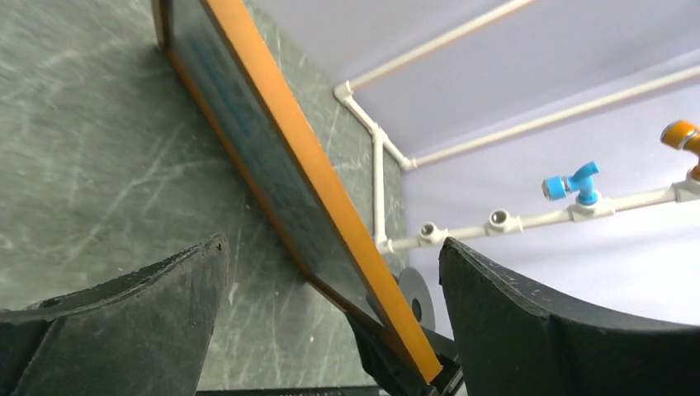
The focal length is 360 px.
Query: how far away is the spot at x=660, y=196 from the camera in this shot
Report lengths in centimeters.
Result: 57.6 cm
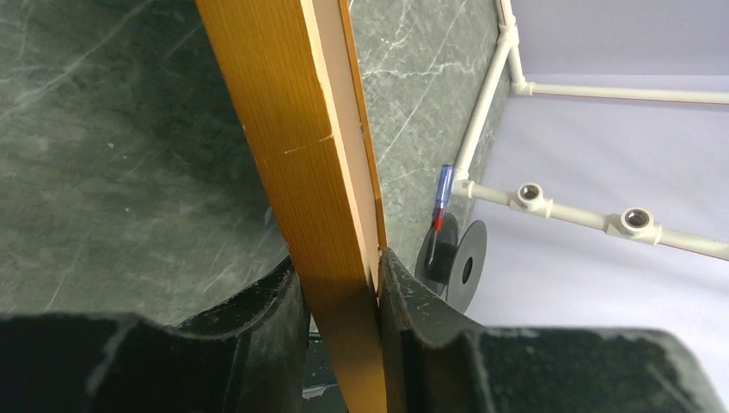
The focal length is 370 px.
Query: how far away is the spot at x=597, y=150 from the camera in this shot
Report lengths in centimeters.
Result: 82.5 cm
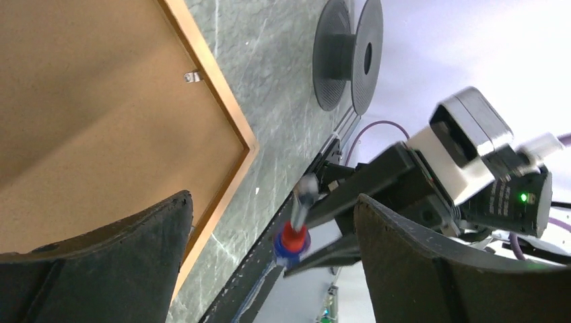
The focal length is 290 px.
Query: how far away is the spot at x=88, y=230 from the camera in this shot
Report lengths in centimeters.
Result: 18.6 cm
